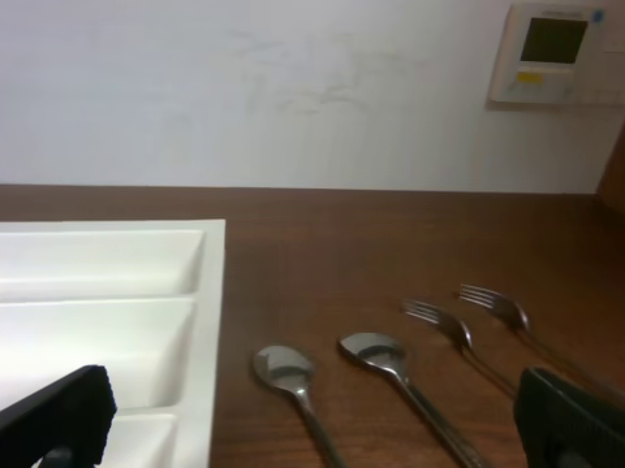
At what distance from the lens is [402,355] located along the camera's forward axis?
33.8cm

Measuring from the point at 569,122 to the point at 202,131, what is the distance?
1.729 feet

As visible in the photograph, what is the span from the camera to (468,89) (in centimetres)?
57.7

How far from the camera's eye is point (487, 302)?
0.412 m

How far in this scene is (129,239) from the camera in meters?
0.388

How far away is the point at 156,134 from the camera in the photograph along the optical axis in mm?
566

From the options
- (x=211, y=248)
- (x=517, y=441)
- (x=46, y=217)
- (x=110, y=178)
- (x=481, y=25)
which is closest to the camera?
(x=517, y=441)

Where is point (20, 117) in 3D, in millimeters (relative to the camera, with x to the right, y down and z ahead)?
(-378, -151, 537)

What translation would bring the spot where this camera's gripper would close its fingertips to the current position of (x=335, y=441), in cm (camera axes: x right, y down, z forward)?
(1.6, 9.8, 17.4)

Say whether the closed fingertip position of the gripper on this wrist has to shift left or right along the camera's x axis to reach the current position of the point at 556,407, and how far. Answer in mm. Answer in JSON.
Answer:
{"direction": "right", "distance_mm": 47}

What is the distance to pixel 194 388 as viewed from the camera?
23.8 centimetres

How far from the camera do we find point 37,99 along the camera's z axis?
52.9 centimetres

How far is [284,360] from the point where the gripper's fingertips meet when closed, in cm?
24.0

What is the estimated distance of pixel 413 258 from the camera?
47.5cm

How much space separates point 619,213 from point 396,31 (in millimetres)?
429

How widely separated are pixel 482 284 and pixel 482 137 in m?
0.270

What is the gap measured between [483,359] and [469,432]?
7.7cm

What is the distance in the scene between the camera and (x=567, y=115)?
0.608 m

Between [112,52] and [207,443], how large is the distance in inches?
19.15

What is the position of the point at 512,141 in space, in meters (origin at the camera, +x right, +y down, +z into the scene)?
(0.294, -0.137, 0.622)

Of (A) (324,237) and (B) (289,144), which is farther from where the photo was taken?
(B) (289,144)

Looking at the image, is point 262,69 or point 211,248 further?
point 262,69

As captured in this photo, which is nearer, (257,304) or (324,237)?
(257,304)

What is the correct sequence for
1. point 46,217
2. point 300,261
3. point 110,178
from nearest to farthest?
1. point 300,261
2. point 46,217
3. point 110,178

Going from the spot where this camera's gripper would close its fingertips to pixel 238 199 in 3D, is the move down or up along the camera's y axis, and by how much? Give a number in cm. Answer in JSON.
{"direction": "up", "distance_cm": 8.2}

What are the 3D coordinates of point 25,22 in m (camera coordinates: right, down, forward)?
(-0.337, -0.248, 0.487)

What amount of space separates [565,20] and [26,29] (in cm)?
66.5
